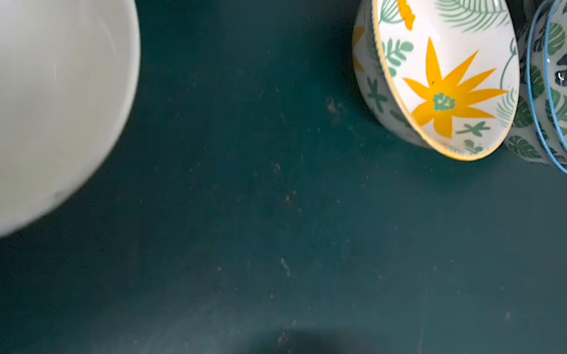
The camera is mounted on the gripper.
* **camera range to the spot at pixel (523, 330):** 11.7 inches
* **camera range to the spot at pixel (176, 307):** 7.0 inches
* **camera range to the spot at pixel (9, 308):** 5.9 inches
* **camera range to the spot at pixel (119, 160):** 7.0 inches
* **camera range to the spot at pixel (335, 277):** 8.7 inches
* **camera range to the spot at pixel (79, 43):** 5.5 inches
